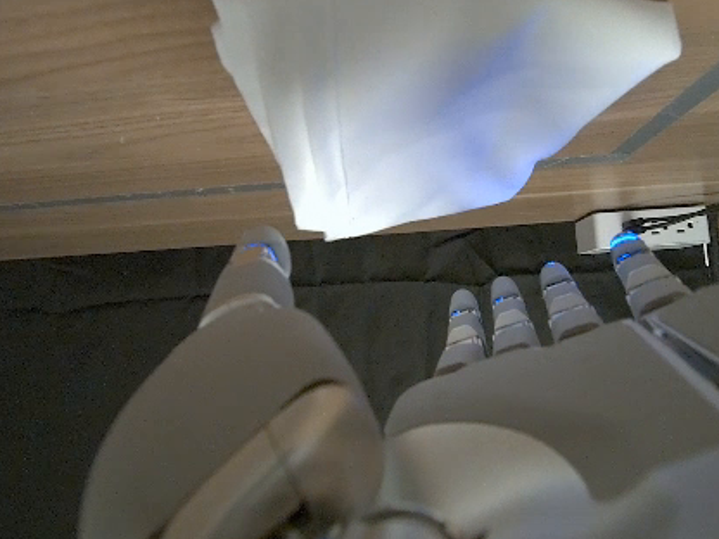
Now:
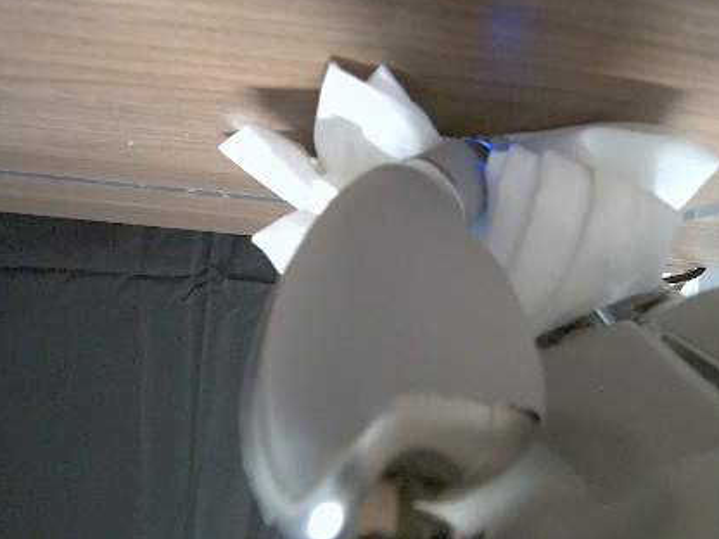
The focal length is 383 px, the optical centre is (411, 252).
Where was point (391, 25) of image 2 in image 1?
out of view
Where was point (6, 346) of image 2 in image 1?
[99, 375]
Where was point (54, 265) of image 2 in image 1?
[129, 298]
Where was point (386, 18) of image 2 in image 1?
out of view
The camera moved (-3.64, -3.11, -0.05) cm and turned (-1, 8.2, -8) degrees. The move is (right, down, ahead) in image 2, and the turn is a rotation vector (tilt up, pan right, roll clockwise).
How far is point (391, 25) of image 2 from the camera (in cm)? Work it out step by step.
Match in image 1: out of view, so can't triangulate
Estimated depth ≈ 8.1 cm
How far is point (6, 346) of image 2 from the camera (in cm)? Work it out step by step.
Match in image 1: (99, 375)
Lens distortion: small, but non-square pixels can throw off triangulation
Estimated depth ≈ 61.1 cm
